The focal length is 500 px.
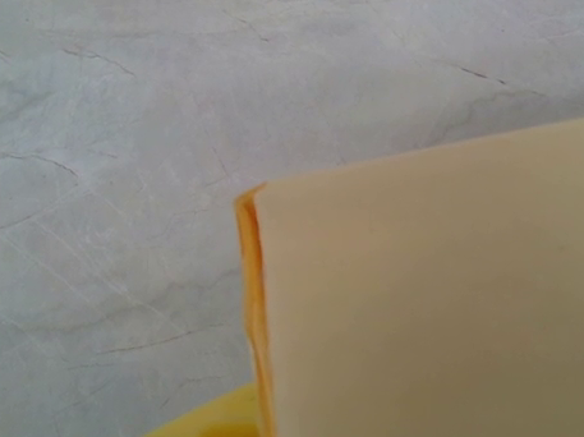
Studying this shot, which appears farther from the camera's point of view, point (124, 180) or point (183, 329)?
point (124, 180)

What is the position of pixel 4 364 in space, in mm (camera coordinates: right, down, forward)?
(-94, 48, 169)

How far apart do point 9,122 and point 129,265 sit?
0.357 feet

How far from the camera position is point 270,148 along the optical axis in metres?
0.19

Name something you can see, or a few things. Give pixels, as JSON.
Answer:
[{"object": "box", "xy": [495, 325]}]

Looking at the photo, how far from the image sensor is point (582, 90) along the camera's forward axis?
168mm

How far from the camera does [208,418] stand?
0.248 feet

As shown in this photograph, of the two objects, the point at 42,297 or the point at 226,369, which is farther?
the point at 42,297

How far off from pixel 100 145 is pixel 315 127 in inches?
3.58

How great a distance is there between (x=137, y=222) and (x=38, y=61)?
12.3 centimetres

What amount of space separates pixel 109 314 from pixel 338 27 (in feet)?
0.48

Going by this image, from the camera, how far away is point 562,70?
174 millimetres

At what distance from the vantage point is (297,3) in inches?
9.00

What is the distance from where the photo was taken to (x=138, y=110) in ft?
0.71

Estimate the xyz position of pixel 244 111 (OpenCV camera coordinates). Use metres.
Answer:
(-0.019, -0.043, 0.201)

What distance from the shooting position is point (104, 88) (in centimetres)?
22.9

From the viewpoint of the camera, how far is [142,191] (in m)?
0.19

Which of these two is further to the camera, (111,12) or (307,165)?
(111,12)
